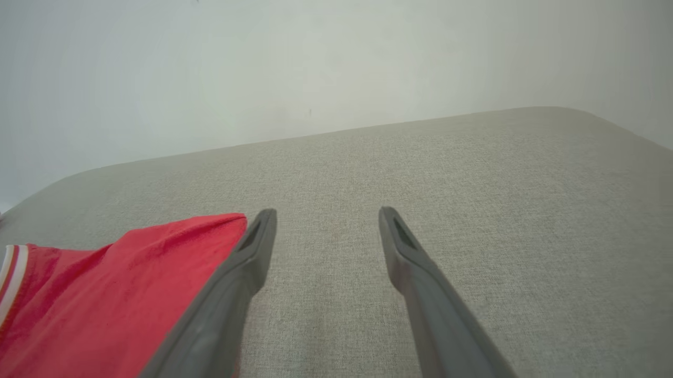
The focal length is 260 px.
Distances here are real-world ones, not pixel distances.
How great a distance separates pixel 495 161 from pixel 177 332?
30.6 cm

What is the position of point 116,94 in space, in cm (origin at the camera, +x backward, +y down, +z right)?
(-59.2, -26.9, -51.8)

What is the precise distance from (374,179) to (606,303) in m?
0.199

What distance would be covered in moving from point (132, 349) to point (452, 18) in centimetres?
64.0

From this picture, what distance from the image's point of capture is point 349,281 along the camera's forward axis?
18.8 cm

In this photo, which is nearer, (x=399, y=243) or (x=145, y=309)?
(x=399, y=243)

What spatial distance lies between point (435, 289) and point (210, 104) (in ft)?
2.196

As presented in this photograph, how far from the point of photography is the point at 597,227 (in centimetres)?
19.0

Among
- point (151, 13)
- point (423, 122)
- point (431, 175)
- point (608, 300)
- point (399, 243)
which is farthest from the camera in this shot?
point (151, 13)

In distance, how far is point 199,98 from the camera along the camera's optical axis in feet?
1.936

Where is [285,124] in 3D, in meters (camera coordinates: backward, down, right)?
(-0.610, -0.198, -0.122)

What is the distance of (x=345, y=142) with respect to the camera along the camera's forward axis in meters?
0.382

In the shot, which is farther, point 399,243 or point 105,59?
point 105,59

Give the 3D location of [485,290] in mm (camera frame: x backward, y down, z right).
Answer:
(-168, 54, 97)

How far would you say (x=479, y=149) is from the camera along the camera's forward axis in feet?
0.989

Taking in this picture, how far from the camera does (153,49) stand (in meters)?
0.538

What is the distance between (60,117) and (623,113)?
1.329 metres

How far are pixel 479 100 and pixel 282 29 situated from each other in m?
0.431

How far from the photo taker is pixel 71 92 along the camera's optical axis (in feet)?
1.940

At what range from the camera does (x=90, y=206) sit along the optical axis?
13.27 inches

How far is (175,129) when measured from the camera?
0.634 metres

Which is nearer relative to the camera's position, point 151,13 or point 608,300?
point 608,300

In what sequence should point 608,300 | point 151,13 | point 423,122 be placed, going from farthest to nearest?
1. point 151,13
2. point 423,122
3. point 608,300
